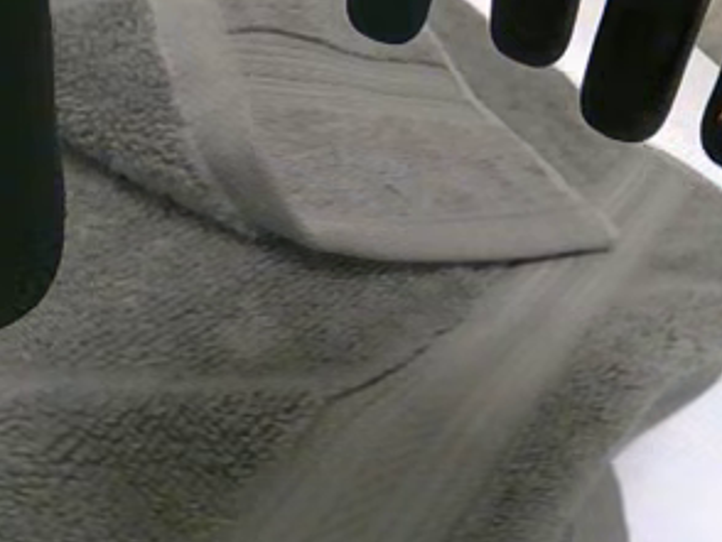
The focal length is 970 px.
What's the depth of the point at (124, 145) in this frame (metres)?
Around 0.249 m.
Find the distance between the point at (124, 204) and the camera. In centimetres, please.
Around 25.2 cm.
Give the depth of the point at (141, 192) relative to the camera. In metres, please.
Around 0.254 m.
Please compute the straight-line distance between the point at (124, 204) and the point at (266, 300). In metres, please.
Around 0.044 m.
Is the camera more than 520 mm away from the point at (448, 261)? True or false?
False.
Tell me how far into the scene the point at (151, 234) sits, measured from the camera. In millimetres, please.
Around 250 mm.
